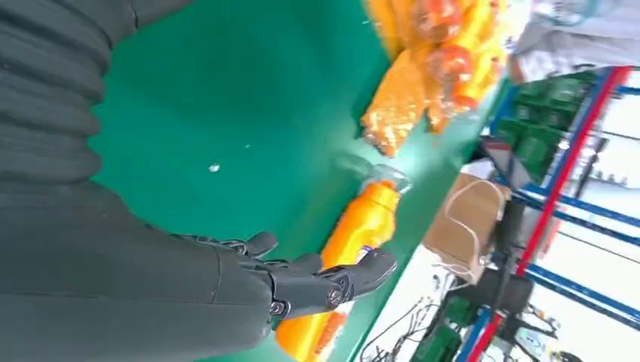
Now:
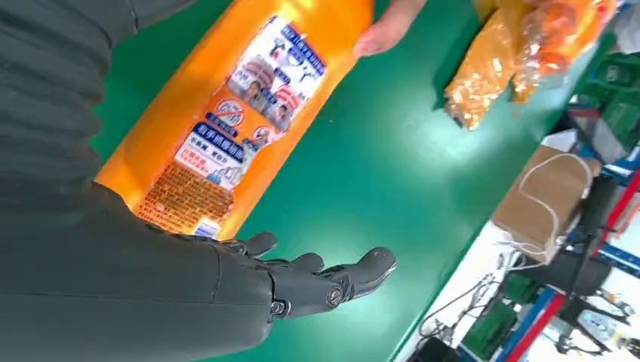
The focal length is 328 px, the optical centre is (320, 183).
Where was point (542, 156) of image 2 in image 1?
[462, 183]
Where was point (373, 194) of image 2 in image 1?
[298, 219]
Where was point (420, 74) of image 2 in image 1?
[339, 105]
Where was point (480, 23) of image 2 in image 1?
[389, 60]
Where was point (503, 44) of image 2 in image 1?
[413, 80]
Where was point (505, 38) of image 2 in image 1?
[414, 75]
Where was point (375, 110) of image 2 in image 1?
[294, 136]
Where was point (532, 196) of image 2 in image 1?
[456, 219]
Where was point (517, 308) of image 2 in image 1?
[462, 331]
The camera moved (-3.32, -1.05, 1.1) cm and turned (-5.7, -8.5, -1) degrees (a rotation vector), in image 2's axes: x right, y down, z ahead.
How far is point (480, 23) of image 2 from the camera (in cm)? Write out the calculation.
In image 1: (389, 60)
Lens distortion: small
With the camera's turn undone = (389, 60) rotated by (5.7, 8.5, 1) degrees = (449, 16)
Parallax in x = 449 - 480 = -31 px
Pixels from centre = 449 - 320 = 129 px
Depth = (focal length * move right - pixels from centre * move ahead) / parallax = (328 * (-3.32) - 129 * 1.1) / (-31) = (-1088.96 - 141.9) / (-31) = -1230.86 / (-31) = 39.7 cm
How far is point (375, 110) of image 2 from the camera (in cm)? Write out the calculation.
In image 1: (294, 136)
Lens distortion: small
With the camera's turn undone = (294, 136) rotated by (5.7, 8.5, 1) degrees = (344, 102)
Parallax in x = 344 - 375 = -31 px
Pixels from centre = 344 - 320 = 24 px
Depth = (focal length * move right - pixels from centre * move ahead) / parallax = (328 * (-3.32) - 24 * 1.1) / (-31) = (-1088.96 - 26.4) / (-31) = -1115.36 / (-31) = 36.0 cm
